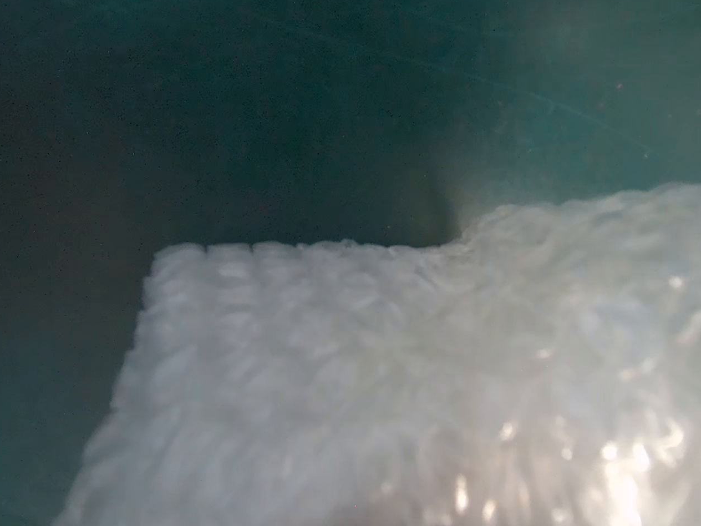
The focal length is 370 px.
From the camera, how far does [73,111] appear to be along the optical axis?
100 millimetres

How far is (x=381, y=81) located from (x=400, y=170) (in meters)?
0.02

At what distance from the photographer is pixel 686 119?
4.26 inches

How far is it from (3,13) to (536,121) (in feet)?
0.44

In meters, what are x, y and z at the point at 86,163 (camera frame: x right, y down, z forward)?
(-0.065, -0.024, 0.104)

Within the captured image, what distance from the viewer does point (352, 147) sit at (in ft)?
0.35

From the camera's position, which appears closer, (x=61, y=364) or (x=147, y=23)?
(x=147, y=23)

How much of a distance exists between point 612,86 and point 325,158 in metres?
0.09

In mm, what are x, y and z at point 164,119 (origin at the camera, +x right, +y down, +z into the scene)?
(-46, -34, 102)

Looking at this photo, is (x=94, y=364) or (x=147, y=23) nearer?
(x=147, y=23)

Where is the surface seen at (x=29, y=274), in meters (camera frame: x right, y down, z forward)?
(-0.084, 0.002, 0.113)

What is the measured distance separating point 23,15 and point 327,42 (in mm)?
67

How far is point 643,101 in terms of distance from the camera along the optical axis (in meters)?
0.11

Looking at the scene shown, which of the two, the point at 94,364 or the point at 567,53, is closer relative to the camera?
the point at 567,53

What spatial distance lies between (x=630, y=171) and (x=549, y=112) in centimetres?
3.8

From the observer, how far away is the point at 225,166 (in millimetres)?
106

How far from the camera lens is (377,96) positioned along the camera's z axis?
0.335ft

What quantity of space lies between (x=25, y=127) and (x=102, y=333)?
0.05m

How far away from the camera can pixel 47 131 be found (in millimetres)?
101

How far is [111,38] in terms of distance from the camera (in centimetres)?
9.5

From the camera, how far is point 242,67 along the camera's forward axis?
0.322 ft
